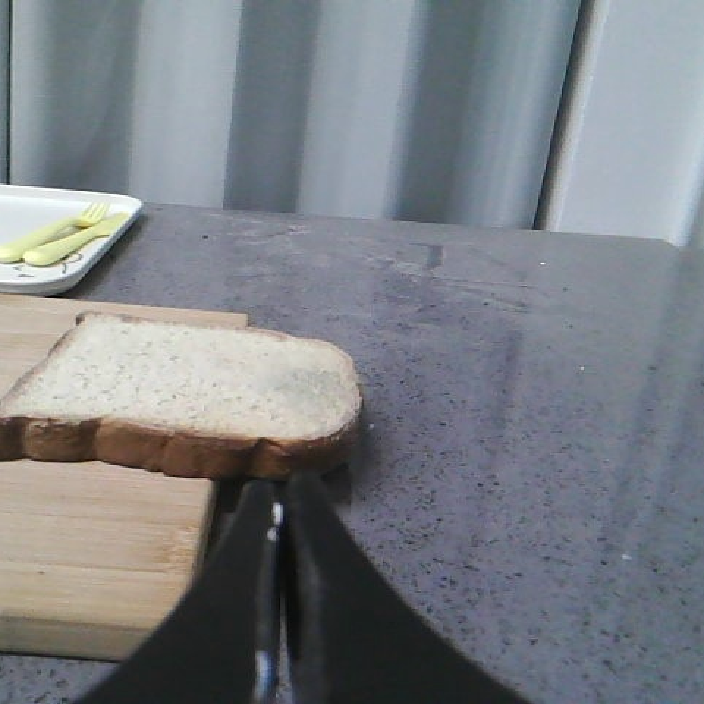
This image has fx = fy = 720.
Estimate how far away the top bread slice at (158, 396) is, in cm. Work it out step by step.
True size: about 13.6 cm
Edge pixels: (16, 383), (357, 415)
Apparent size = sqrt((357 - 16)^2 + (415 - 383)^2) = 342 px
Distance = focal length * true size / apparent size = 720 * 13.6 / 342 = 28.6 cm
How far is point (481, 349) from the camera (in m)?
0.44
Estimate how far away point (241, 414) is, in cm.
27.8
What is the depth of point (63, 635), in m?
0.20
